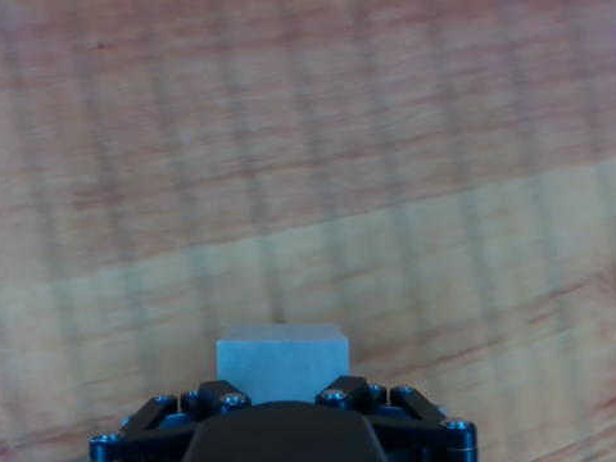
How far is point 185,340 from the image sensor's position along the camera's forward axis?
335mm

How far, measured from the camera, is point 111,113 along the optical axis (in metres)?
0.331

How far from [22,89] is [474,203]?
0.268 m

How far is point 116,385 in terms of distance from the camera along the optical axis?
0.334 m

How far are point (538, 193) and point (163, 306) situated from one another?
22.8 centimetres

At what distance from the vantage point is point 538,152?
343mm

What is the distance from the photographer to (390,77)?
338 mm

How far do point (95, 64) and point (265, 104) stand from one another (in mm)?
99

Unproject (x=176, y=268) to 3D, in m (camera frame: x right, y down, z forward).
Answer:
(-0.077, 0.022, 0.334)

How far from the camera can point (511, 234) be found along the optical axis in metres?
0.343

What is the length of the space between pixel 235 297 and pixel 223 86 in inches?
4.80

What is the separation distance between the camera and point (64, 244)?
0.331 metres

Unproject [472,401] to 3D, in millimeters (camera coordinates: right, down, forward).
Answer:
(97, 100, 343)

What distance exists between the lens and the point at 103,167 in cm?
33.1

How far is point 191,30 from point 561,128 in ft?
0.724

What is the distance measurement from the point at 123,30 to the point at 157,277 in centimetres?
14.3

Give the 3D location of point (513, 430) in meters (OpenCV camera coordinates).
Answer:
(0.121, 0.117, 0.345)

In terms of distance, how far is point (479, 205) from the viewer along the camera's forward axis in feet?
1.122
